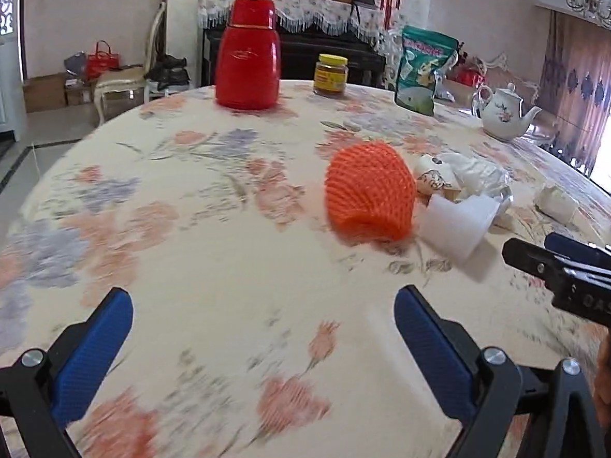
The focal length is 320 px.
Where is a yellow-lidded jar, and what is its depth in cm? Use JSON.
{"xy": [331, 73], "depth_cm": 76.6}
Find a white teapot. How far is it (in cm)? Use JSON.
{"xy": [506, 112], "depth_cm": 66.7}
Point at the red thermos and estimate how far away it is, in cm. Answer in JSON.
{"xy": [247, 55], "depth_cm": 57.6}
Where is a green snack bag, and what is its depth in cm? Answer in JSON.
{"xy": [423, 68], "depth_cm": 73.7}
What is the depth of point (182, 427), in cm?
13.8
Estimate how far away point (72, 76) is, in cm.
310.1
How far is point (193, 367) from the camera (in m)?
0.172
